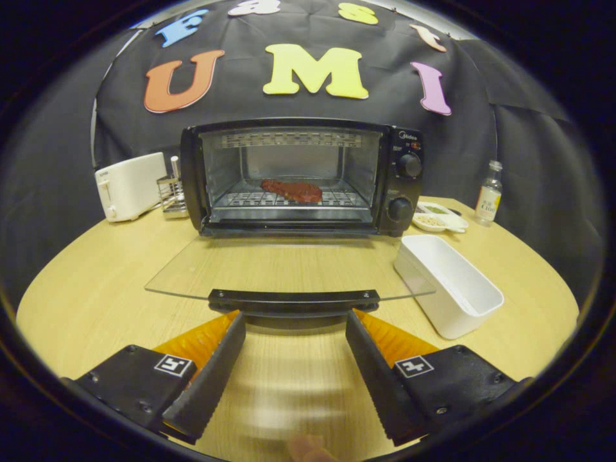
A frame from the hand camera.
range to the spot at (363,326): 11.7 centimetres
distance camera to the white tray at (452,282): 21.5 centimetres
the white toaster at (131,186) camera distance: 35.5 centimetres
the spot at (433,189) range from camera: 72.3 centimetres
